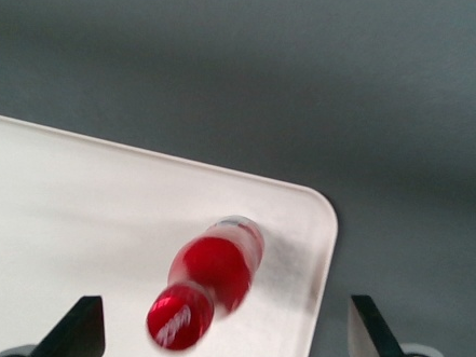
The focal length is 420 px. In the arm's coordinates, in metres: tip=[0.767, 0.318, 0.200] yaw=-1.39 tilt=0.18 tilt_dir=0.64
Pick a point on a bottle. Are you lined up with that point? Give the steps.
Bottle: at (213, 271)
Going straight down, the gripper lands at: (252, 239)
Offset right in the picture ~ -0.018 m
Offset up in the picture ~ -0.008 m
Picture right, in the arm's axes = (cos(yaw), sin(yaw)) = (cos(-1.39), sin(-1.39)) = (0.180, -0.984)
Picture up, in the arm's axes = (-sin(yaw), cos(yaw)) = (0.984, 0.180)
Move = offset right * picture right + offset up * picture up = -0.018 * (0.180, -0.984) + (-0.008) * (0.984, 0.180) = (-0.011, 0.016) m
Goal = tip + move = (0.767, 0.318) + (-0.011, 0.016) = (0.756, 0.334) m
Distance to move = sqrt((-0.011)**2 + 0.016**2) = 0.019 m
Lined up (within 0.02 m)? 0.019 < 0.02, so yes
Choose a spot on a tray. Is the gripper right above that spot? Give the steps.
Tray: at (38, 217)
Going straight down, the gripper lands at: (252, 239)
Offset right in the picture ~ -0.204 m
Offset up in the picture ~ 0.011 m
Picture right, in the arm's axes = (cos(yaw), sin(yaw)) = (cos(-1.39), sin(-1.39)) = (0.180, -0.984)
Picture up, in the arm's axes = (-sin(yaw), cos(yaw)) = (0.984, 0.180)
Move = offset right * picture right + offset up * picture up = -0.204 * (0.180, -0.984) + 0.011 * (0.984, 0.180) = (-0.026, 0.203) m
Goal = tip + move = (0.767, 0.318) + (-0.026, 0.203) = (0.741, 0.521) m
Distance to move = sqrt((-0.026)**2 + 0.203**2) = 0.205 m
Lined up (within 0.02 m)? 0.205 >= 0.02, so no
